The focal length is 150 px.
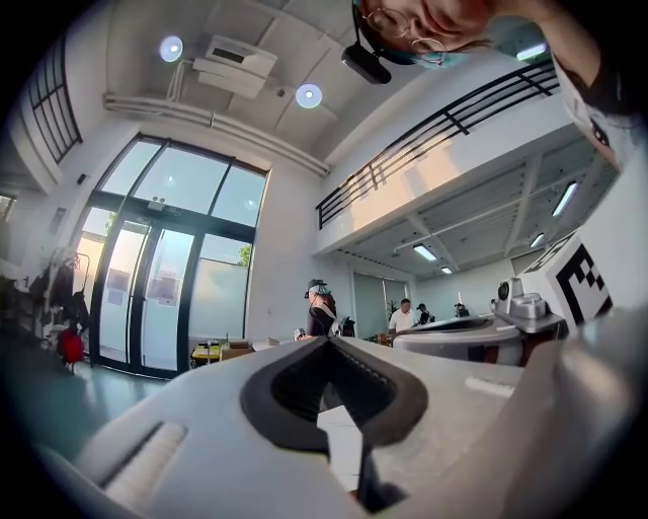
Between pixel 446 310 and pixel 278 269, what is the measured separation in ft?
18.246

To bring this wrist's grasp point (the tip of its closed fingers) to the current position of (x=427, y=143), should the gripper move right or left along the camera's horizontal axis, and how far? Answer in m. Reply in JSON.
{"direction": "right", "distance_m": 1.421}

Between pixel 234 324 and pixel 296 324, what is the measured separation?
100.1cm

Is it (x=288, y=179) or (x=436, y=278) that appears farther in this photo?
(x=436, y=278)

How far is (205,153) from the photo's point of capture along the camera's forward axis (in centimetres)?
230.7

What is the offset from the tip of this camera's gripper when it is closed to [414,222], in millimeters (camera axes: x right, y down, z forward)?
(1267, -622, 1888)

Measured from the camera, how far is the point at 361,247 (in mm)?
3299

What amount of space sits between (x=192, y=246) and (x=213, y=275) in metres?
0.576

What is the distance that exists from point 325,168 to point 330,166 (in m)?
0.142

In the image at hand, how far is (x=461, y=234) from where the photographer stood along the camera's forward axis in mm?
2601

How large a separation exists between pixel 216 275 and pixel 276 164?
2750mm

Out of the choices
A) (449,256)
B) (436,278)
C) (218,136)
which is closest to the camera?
(218,136)

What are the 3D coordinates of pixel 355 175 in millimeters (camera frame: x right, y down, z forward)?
(542, -1600, 2593)

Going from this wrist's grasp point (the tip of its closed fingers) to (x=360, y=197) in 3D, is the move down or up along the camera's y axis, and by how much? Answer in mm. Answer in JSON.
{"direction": "up", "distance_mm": 1182}

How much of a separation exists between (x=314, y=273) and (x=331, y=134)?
3.515 m

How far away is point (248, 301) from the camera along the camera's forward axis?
6.944ft

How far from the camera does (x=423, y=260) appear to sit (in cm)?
397.4

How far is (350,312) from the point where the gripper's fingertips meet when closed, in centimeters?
333.7

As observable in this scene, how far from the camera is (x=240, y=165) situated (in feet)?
9.134

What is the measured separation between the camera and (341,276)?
11.028 ft

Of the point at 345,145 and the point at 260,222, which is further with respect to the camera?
the point at 345,145

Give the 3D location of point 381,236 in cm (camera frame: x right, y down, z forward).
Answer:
(103.9, -47.6, 279.4)

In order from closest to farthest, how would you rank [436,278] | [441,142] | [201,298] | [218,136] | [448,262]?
1. [441,142]
2. [201,298]
3. [218,136]
4. [448,262]
5. [436,278]

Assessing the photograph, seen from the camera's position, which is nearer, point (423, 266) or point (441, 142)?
point (441, 142)

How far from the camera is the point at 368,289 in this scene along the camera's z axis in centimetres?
397.4

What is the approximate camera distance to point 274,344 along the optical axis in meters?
1.773

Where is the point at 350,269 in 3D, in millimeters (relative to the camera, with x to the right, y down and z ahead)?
(571, 180, 3579)
